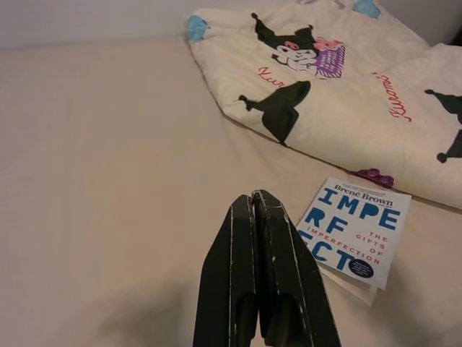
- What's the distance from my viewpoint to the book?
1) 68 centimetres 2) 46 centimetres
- 2) 46 centimetres
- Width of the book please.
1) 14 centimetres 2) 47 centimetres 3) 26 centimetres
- 1) 14 centimetres
